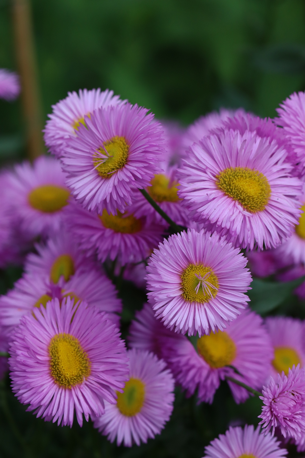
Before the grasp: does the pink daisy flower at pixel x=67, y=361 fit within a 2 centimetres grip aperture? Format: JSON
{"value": false}
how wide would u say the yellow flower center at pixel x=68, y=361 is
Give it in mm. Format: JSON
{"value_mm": 13}
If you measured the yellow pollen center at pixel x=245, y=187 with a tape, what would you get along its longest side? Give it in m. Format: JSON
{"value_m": 0.019}
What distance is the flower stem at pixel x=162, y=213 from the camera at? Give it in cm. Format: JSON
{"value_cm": 25.1}
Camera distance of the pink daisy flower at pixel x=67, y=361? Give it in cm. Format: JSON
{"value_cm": 24.5}
